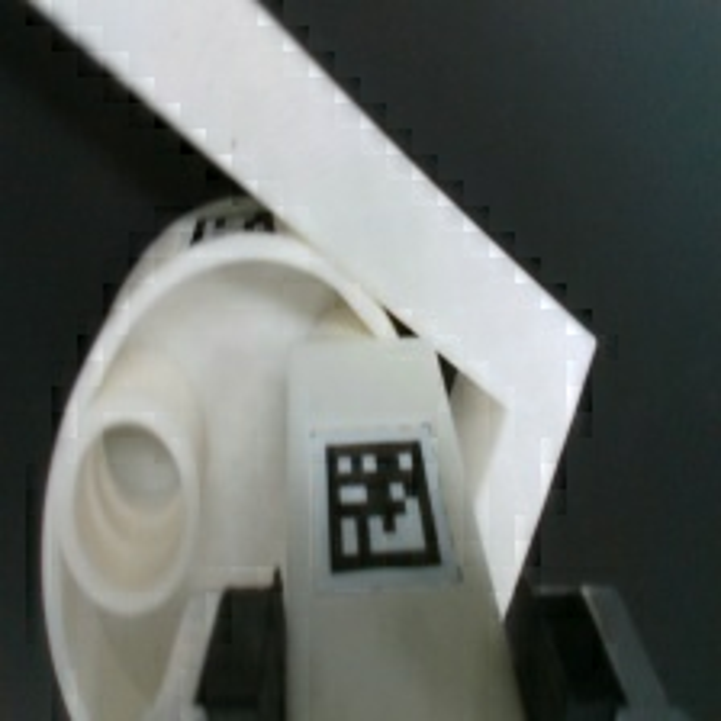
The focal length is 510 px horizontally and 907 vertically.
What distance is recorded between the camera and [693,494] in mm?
200

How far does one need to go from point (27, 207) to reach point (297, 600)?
10.7cm

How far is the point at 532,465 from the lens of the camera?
144 mm

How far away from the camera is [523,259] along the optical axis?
0.17 m

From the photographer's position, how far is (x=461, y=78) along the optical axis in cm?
15.0

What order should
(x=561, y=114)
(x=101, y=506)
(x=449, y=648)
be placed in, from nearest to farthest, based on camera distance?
1. (x=449, y=648)
2. (x=101, y=506)
3. (x=561, y=114)

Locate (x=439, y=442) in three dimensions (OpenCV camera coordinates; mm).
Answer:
(13, 9, 89)

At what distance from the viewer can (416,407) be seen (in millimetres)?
94

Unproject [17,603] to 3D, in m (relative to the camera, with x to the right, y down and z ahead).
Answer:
(-0.105, 0.042, 0.153)

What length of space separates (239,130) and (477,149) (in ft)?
0.25

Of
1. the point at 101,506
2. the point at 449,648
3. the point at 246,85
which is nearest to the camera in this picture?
the point at 449,648

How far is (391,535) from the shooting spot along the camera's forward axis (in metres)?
0.08

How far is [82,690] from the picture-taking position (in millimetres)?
130

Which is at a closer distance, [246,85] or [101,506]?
[246,85]

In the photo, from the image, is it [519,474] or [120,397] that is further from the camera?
[519,474]

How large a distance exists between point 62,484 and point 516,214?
0.13 m

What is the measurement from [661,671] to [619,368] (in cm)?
8.7

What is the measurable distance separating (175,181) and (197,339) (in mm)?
25

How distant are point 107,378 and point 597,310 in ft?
0.49

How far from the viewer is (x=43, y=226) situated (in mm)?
135

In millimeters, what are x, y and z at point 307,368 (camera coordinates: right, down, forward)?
(-12, 2, 100)

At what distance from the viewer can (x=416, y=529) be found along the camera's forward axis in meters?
0.08
